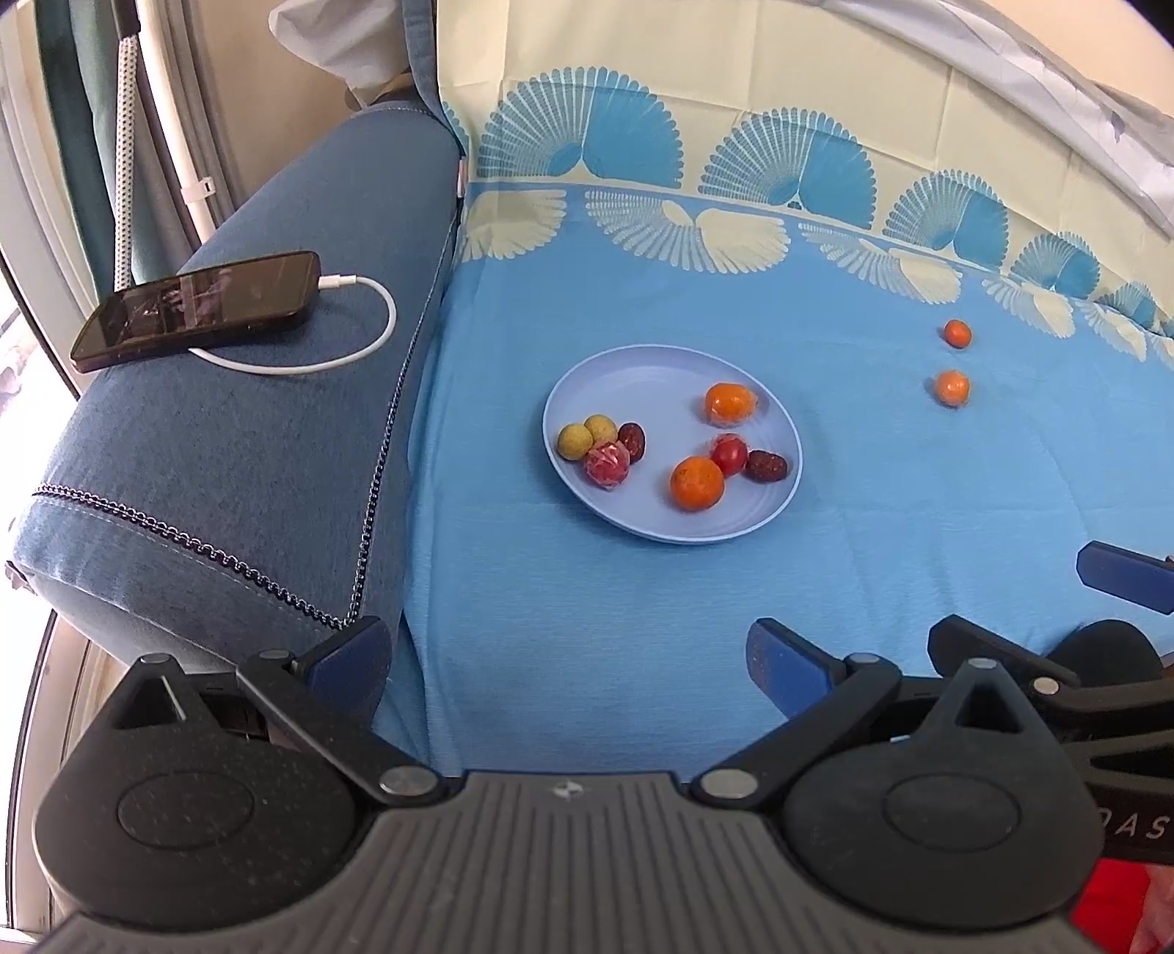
Give the phone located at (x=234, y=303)'s coordinates in the camera frame, in millimeters, with axes x right, y down, z forward. Answer: (-190, -104, 250)
